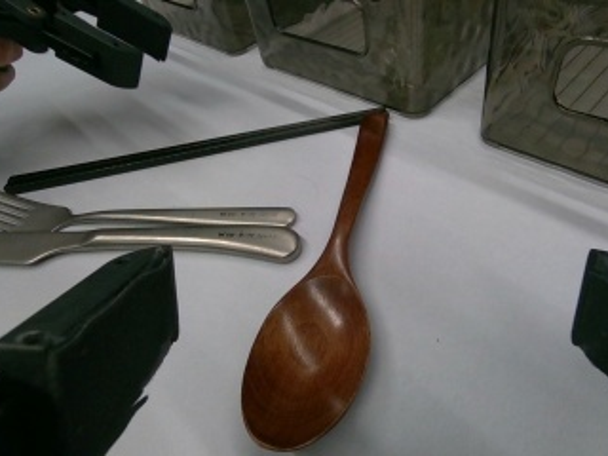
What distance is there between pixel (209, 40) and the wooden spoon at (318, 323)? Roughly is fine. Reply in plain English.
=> The distance of pixel (209, 40) from the wooden spoon at (318, 323) is about 30 cm.
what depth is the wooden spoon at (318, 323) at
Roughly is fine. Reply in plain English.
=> The image puts the wooden spoon at (318, 323) at a depth of 15 cm.
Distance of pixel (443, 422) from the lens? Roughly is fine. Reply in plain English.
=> Pixel (443, 422) lies at roughly 13 cm from the camera.
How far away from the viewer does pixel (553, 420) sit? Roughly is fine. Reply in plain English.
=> Pixel (553, 420) appears at a camera distance of 12 cm.
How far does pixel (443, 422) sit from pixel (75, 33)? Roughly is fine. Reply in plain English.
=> Measured in 3D, the distance from pixel (75, 33) to pixel (443, 422) is 24 cm.
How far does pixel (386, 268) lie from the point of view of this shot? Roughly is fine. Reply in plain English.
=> The distance from the camera to pixel (386, 268) comes out to 17 cm.
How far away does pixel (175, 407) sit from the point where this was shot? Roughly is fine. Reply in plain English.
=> Seen from the camera, pixel (175, 407) lies at a depth of 15 cm.
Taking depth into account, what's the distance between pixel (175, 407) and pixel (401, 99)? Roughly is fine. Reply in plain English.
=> Between pixel (175, 407) and pixel (401, 99), the distance is 19 cm.
